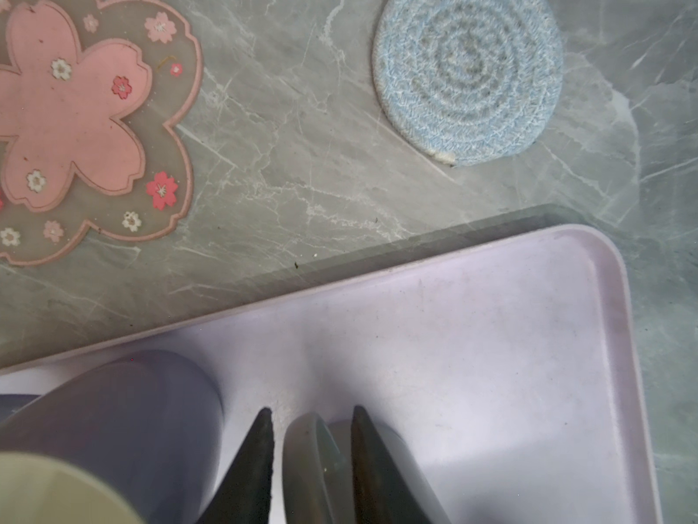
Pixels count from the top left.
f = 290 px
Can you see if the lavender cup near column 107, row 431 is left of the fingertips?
Yep.
